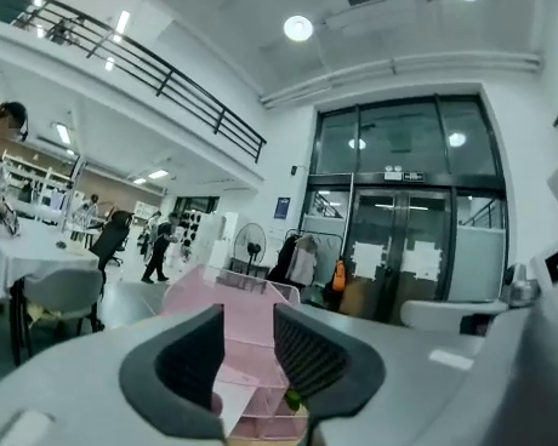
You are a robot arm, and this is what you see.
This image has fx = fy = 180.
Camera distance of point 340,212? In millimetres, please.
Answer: 3325 millimetres.
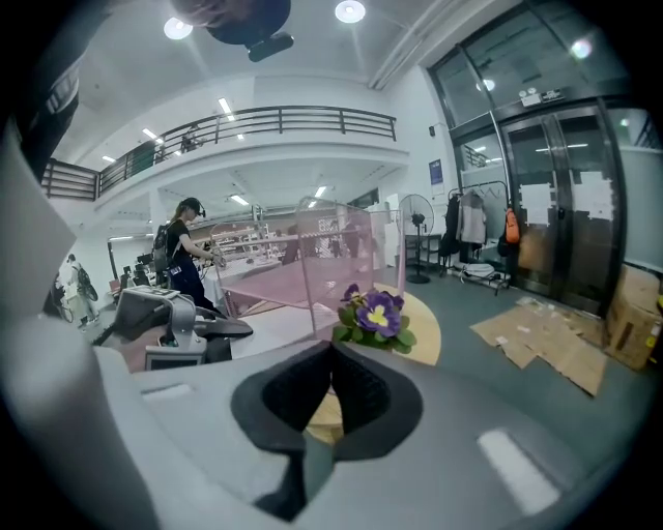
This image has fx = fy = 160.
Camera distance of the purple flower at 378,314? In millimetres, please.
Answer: 198 millimetres.
